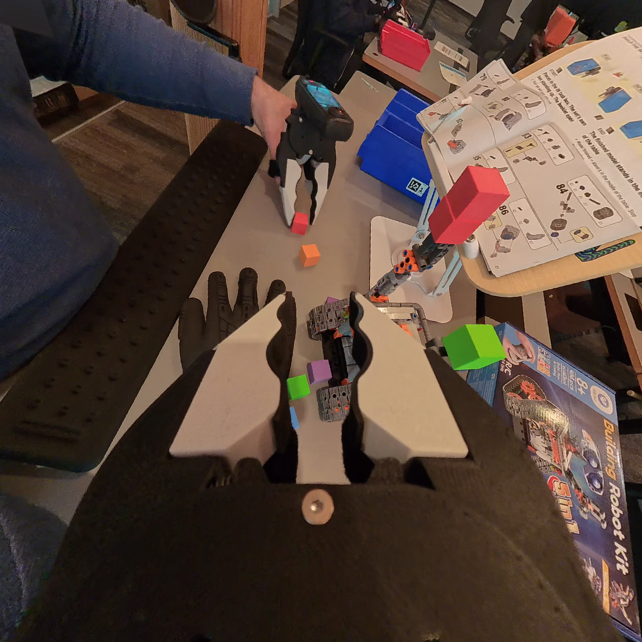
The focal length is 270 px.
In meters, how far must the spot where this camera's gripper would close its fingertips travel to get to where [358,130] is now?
0.73

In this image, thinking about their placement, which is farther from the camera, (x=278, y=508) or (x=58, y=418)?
(x=58, y=418)

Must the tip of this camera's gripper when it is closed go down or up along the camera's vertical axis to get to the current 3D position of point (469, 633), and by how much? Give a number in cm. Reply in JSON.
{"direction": "down", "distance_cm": 5.8}

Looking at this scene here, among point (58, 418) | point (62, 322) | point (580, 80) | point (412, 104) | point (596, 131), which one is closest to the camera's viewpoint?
point (58, 418)

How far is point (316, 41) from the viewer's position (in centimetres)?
171.6

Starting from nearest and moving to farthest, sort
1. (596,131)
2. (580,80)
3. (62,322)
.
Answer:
1. (62,322)
2. (596,131)
3. (580,80)

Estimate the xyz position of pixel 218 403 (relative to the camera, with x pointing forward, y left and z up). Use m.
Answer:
(0.073, 0.028, -0.022)

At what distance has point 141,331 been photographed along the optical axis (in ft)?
1.05

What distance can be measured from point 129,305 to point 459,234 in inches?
14.37

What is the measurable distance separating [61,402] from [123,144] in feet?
7.43

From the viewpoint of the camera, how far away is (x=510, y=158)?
1.113 ft

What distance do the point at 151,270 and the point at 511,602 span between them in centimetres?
41.6

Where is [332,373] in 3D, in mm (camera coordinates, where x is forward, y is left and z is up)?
(358, -16, -70)

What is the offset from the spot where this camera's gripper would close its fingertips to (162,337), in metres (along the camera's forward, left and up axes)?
(0.181, 0.197, -0.035)

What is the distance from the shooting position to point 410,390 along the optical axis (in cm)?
7.8

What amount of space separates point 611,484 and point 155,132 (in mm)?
2738

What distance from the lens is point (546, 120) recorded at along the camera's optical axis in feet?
1.11

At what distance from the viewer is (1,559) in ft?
0.61

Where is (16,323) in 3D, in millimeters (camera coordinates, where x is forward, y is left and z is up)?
(239, 270, -3)

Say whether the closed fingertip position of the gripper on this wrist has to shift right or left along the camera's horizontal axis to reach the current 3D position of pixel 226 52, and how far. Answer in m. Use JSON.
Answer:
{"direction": "left", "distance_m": 0.232}

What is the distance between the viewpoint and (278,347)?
0.10 m

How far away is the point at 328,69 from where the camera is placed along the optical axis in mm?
1809

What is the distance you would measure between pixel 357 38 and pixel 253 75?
6.390ft

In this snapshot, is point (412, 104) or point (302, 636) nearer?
point (302, 636)

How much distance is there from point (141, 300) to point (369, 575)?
0.38 metres

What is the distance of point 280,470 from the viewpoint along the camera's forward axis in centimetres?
31.0
